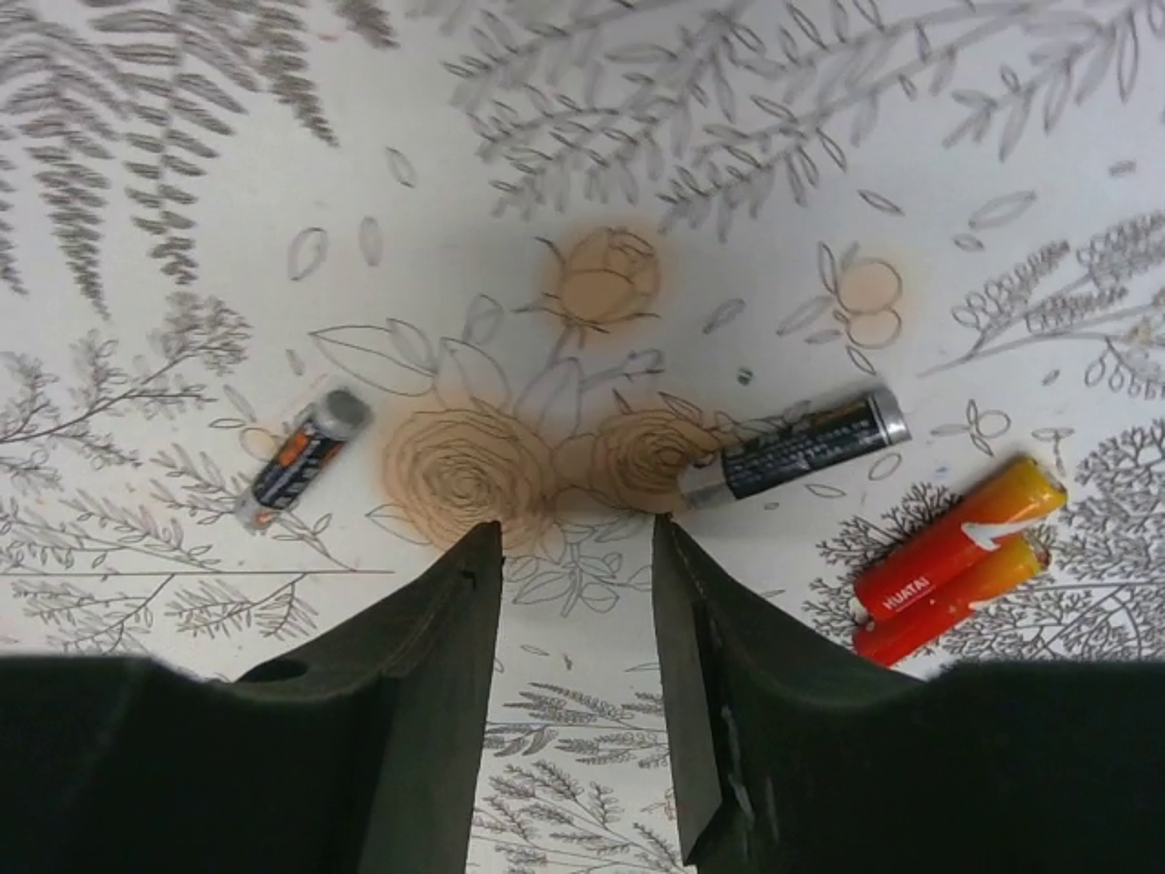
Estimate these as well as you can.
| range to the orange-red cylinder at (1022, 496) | 128 millimetres. |
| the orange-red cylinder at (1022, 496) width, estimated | 10 millimetres. |
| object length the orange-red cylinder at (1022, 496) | 43 millimetres. |
